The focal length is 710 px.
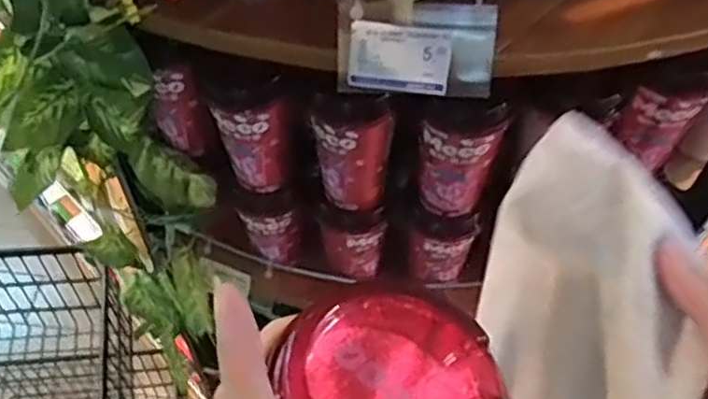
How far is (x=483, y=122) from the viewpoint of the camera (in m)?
0.558

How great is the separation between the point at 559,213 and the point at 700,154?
0.489 metres

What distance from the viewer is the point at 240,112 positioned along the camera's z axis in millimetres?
586

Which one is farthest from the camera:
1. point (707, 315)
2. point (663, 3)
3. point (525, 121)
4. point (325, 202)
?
point (325, 202)

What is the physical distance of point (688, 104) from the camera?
1.932ft

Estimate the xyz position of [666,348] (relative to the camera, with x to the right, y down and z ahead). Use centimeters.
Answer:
(14.2, 6.8, 32.5)

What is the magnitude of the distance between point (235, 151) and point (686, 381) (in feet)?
1.373

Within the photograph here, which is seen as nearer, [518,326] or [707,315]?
[707,315]

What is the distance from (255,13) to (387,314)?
1.035 ft

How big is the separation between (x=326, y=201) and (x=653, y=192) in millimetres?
365

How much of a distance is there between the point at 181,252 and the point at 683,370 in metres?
0.526

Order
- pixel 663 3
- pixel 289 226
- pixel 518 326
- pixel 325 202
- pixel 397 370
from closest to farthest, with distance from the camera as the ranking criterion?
pixel 397 370 → pixel 518 326 → pixel 663 3 → pixel 325 202 → pixel 289 226

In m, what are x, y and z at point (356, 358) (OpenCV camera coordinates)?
(0.001, 0.056, 0.246)

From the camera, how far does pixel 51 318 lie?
3.233 ft

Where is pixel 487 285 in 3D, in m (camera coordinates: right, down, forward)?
(0.067, 0.044, 0.358)

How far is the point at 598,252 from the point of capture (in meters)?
0.350

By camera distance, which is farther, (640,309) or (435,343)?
(640,309)

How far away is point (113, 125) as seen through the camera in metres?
0.605

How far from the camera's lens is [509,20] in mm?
475

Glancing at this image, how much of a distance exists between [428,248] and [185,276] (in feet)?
0.815

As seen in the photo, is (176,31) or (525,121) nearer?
(176,31)

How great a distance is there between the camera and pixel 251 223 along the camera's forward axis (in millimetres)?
712

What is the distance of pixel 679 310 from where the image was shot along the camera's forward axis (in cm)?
32.2
